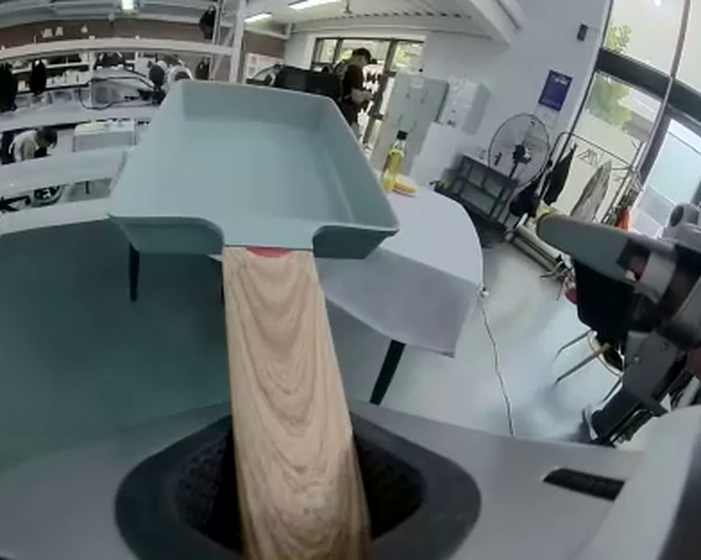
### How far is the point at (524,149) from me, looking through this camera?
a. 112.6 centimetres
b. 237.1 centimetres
b. 237.1 centimetres

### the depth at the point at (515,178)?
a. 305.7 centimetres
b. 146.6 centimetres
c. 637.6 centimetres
a. 305.7 centimetres

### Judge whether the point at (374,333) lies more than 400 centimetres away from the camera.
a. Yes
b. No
b. No

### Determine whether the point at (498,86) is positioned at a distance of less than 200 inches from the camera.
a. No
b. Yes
b. Yes

